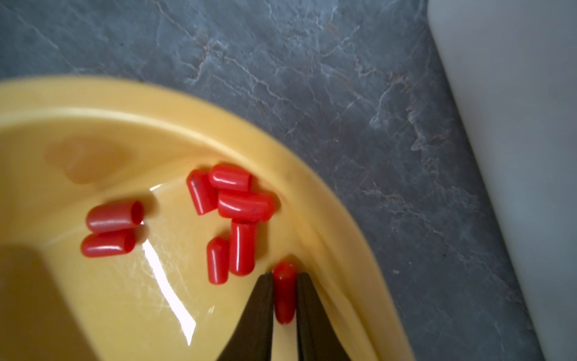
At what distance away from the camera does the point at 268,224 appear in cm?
9.6

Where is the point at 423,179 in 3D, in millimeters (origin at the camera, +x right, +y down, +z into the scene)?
(73, 2, 106)

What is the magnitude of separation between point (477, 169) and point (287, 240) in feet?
0.354

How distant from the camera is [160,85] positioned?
9.1cm

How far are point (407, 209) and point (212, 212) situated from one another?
9.9cm

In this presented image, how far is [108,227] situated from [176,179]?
3.2cm

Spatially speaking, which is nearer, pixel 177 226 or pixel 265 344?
pixel 265 344

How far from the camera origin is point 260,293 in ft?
0.262

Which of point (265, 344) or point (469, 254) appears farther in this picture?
point (469, 254)

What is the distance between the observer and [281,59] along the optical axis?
0.310ft

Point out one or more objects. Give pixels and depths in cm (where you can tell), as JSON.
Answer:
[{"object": "single sleeve", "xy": [285, 295], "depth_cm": 8.8}, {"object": "yellow box", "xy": [328, 238]}]

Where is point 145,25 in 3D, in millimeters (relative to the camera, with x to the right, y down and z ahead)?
(-61, -61, 88)

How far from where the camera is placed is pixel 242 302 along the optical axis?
9.9 cm

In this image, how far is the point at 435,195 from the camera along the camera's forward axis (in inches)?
4.22

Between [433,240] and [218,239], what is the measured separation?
0.112 meters

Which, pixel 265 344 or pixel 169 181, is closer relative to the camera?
pixel 265 344

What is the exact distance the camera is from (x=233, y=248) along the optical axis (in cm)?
8.9

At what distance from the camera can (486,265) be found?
114 mm
